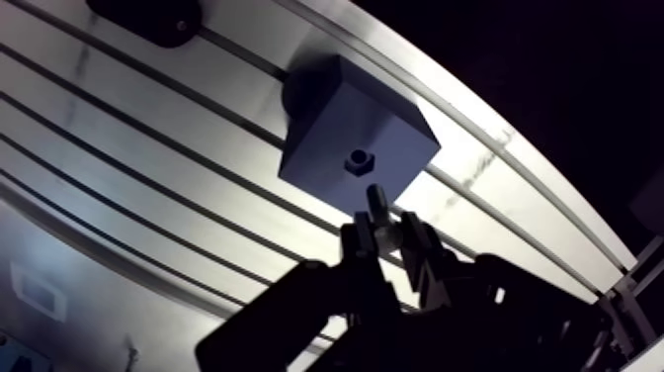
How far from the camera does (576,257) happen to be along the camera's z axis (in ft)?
1.216

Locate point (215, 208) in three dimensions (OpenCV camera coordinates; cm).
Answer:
(-9.4, 1.7, 34.0)

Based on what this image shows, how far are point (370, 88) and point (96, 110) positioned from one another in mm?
234

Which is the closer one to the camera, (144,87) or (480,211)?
(144,87)

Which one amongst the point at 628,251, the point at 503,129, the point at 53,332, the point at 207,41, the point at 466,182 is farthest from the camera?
the point at 53,332

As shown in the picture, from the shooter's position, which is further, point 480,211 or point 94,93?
point 480,211

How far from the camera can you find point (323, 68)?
0.267 metres

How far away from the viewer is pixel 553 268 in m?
0.380

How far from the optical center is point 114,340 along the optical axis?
18.36 inches

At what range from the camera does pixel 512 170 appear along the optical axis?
12.20 inches

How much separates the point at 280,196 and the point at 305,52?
127mm

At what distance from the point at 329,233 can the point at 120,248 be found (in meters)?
0.233

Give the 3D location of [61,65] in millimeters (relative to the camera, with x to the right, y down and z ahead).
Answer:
(-223, -108, 262)

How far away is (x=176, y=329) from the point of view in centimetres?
43.5

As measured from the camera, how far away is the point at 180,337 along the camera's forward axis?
445mm

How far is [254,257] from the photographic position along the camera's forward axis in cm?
37.3

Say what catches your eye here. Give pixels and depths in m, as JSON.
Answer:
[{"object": "blue block", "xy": [336, 119], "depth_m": 0.215}, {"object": "bolt", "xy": [377, 206], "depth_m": 0.183}]

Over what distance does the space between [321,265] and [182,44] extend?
7.98 inches
